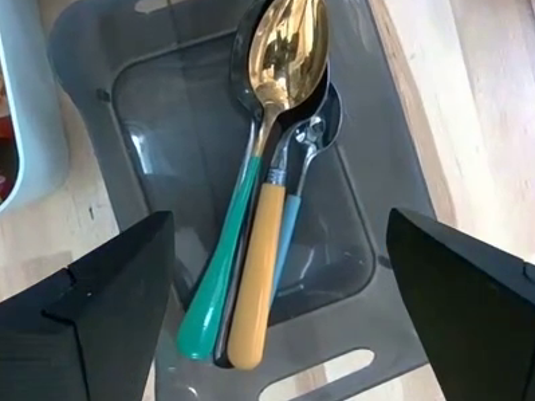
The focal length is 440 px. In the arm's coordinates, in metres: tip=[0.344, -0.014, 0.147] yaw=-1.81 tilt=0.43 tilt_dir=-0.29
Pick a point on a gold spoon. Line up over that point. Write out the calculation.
Gold spoon: at (288, 52)
Where the gripper would land: (263, 211)
Gap right in the image ≈ 0.012 m
Gap up in the image ≈ 0.082 m
Image right, in the arm's axes = (cos(yaw), sin(yaw)) = (cos(-1.81), sin(-1.81)) = (-0.237, -0.972)
Image up, in the arm's axes = (-sin(yaw), cos(yaw)) = (0.972, -0.237)
Move = gap right × image right + gap up × image up = 0.012 × (-0.237, -0.972) + 0.082 × (0.972, -0.237) = (0.077, -0.031) m
Target = tip + move = (0.344, -0.014) + (0.077, -0.031) = (0.421, -0.045) m
Length of the move = √(0.077² + (-0.031)²) = 0.083 m
Lined up before moving (within 0.02 m)? 0.083 ≥ 0.02, so no
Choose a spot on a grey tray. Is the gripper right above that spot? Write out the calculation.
Grey tray: at (345, 236)
Where the gripper would land: (263, 211)
Gap right in the image ≈ 0.051 m
Gap up in the image ≈ -0.016 m
Image right, in the arm's axes = (cos(yaw), sin(yaw)) = (cos(-1.81), sin(-1.81)) = (-0.237, -0.972)
Image up, in the arm's axes = (-sin(yaw), cos(yaw)) = (0.972, -0.237)
Move = gap right × image right + gap up × image up = 0.051 × (-0.237, -0.972) + (-0.016) × (0.972, -0.237) = (-0.028, -0.046) m
Target = tip + move = (0.344, -0.014) + (-0.028, -0.046) = (0.316, -0.060) m
Length of the move = √((-0.028)² + (-0.046)²) = 0.054 m
Lined up (within 0.02 m)? 0.054 ≥ 0.02, so no
